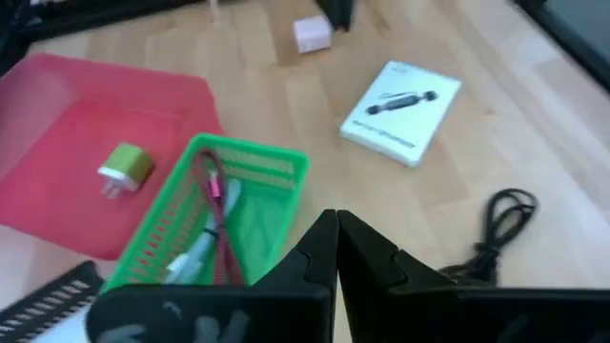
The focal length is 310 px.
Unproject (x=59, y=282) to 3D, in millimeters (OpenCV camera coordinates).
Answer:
(-189, 82, 232)

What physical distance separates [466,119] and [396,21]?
0.620 ft

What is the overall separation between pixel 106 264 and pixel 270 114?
0.218 metres

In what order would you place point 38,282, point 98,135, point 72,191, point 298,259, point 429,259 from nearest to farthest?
point 298,259, point 429,259, point 38,282, point 72,191, point 98,135

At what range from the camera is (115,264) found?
24.1 centimetres

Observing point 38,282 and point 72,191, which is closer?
point 38,282

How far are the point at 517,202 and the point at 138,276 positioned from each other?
32.4 centimetres

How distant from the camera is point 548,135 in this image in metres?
0.303

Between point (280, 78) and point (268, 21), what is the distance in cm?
13.1

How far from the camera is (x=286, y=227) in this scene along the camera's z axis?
0.768 ft

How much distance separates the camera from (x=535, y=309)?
3.4cm

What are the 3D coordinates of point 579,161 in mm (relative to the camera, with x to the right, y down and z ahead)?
(253, -12, 285)

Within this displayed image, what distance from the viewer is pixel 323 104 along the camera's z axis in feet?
1.179

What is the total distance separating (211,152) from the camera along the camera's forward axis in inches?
11.24

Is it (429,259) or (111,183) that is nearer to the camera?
(429,259)

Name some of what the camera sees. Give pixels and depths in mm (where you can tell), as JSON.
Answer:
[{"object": "maroon cable", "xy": [215, 205]}, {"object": "small pink cube", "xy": [311, 32], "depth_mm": 391}]

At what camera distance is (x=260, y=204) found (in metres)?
0.300

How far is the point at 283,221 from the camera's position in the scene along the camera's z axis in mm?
229
